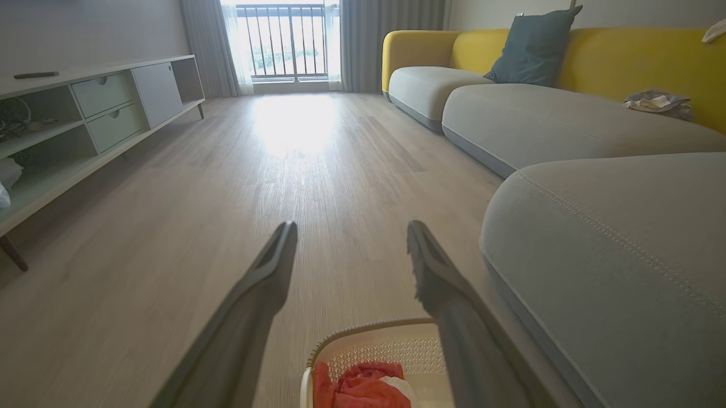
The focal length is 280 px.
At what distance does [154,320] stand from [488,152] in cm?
132.8

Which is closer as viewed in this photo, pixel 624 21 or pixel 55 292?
pixel 55 292

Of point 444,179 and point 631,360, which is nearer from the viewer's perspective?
point 631,360

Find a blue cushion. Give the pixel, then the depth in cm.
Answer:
(531,46), 145.4 cm

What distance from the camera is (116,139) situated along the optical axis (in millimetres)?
1157

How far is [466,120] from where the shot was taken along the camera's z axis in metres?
1.42

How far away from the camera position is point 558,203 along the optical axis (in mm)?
495

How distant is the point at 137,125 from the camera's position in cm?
129.0

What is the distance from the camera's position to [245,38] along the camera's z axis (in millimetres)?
2773

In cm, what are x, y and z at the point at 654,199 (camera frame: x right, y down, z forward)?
(47.2, -0.7, 43.8)

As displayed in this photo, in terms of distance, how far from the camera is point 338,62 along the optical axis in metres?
3.03

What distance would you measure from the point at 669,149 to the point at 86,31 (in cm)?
246.1

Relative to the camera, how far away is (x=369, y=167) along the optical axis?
1.38 m

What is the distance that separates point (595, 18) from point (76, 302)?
96.79 inches

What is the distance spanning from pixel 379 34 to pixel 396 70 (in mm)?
861

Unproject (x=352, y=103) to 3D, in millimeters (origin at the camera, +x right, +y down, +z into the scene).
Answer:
(-103, -939, 2598)

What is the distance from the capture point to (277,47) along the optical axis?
2.91 meters

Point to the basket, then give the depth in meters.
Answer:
[391, 341], 0.506 meters

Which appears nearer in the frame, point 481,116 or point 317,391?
point 317,391
